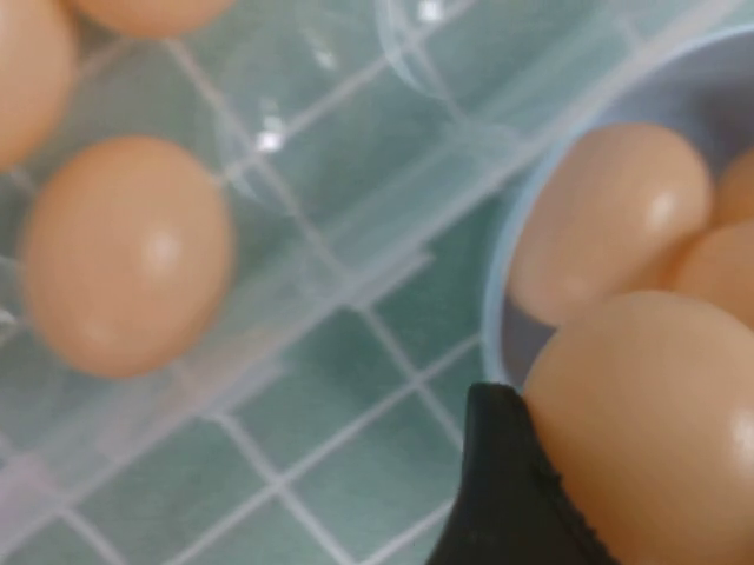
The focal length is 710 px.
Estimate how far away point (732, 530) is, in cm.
9.9
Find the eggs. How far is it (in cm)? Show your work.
Position in the image: (124, 253)
Edges: (127, 138), (127, 376)
Apparent size = 376 − 138 = 238 px
True size ≈ 4.9 cm
Depth = focal length × true size / apparent size = 710 × 4.9 / 238 = 14.6 cm
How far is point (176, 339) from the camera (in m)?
0.15
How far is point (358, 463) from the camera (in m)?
0.20
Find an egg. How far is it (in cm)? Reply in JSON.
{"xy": [661, 424], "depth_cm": 10.0}
